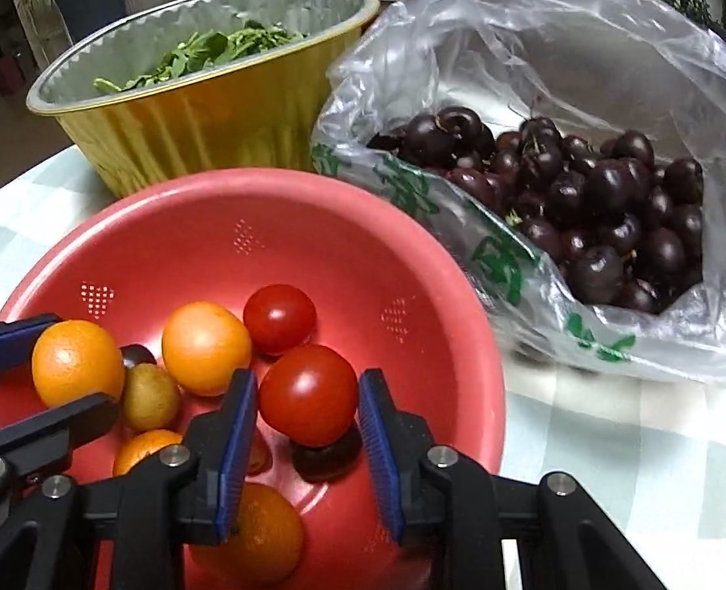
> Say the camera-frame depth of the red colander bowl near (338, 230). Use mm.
Approximately 164 millimeters.
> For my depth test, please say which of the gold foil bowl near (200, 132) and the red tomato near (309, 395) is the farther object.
The gold foil bowl.
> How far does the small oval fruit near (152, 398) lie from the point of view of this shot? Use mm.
Approximately 134 millimeters.
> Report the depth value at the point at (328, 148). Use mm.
Approximately 172 millimeters.
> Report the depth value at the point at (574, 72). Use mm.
Approximately 197 millimeters.
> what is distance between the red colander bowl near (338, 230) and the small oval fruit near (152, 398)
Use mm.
Approximately 100 millimeters.
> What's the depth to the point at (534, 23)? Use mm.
Approximately 178 millimeters.
